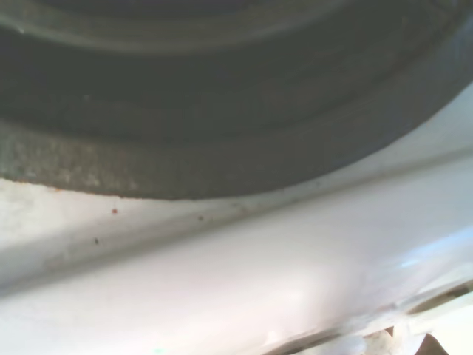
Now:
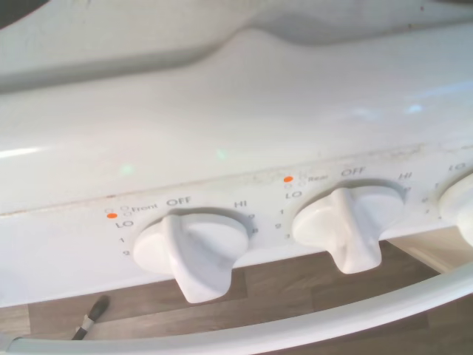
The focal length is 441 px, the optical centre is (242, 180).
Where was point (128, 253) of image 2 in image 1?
out of view
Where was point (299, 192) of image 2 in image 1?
out of view
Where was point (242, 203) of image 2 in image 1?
out of view
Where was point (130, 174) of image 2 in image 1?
out of view
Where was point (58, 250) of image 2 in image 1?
out of view
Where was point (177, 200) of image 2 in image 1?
out of view
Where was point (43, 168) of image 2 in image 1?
out of view
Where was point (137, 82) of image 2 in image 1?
out of view
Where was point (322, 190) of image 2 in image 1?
out of view
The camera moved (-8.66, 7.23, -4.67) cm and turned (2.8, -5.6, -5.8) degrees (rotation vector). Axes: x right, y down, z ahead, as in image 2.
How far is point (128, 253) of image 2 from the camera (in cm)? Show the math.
Match in image 1: out of view, so can't triangulate
Depth ≈ 20.3 cm
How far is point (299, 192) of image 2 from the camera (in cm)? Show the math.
Match in image 1: out of view, so can't triangulate
Depth ≈ 18.4 cm
